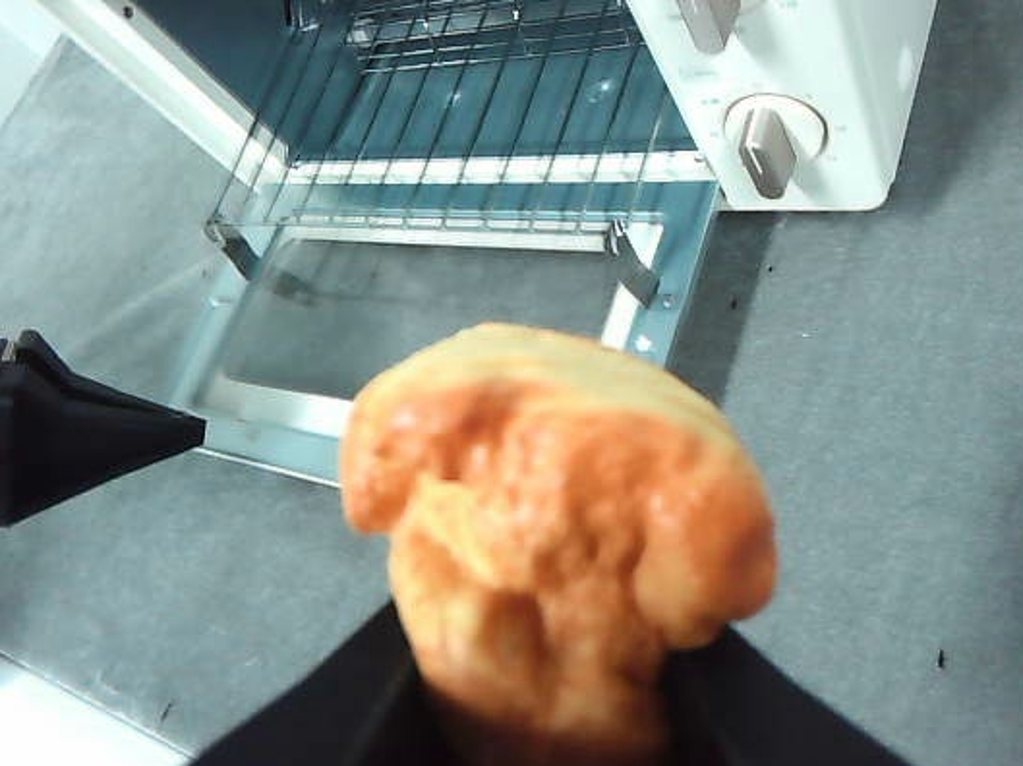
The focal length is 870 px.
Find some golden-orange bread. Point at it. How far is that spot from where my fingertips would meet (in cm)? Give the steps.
Where the fingertips would meet: pixel (546, 578), depth: about 12.3 cm
Golden-orange bread: pixel (554, 527), depth: about 8.2 cm
Forward = object depth - fingertip depth = 8.2 - 12.3 = -4.1 cm
Right of the fingertips: about 0.0 cm
Down from the fingertips: about -1.5 cm
Straight-line distance = sqrt(forward^2 + right^2 + down^2) = sqrt((-4.1)^2 + 0.0^2 + (-1.5)^2) = 4.4 cm
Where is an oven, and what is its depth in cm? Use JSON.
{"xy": [834, 24], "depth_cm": 26.5}
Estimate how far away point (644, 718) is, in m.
0.086
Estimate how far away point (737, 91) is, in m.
0.302
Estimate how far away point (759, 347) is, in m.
0.370
